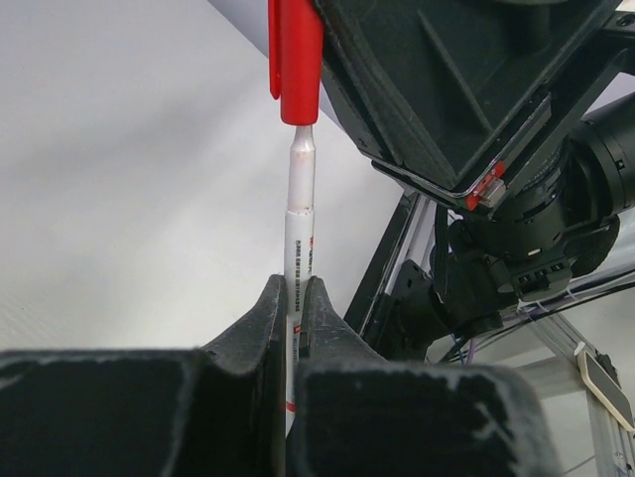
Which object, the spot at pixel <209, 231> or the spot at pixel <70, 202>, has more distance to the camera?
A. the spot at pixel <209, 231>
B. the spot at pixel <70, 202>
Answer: A
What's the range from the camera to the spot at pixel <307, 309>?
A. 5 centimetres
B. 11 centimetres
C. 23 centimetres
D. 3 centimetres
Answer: B
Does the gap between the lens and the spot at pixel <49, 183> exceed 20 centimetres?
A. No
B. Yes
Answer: B
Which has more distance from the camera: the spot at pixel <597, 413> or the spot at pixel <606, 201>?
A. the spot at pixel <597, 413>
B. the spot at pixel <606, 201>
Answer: A
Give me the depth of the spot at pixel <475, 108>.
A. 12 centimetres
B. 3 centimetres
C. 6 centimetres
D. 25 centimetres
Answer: A
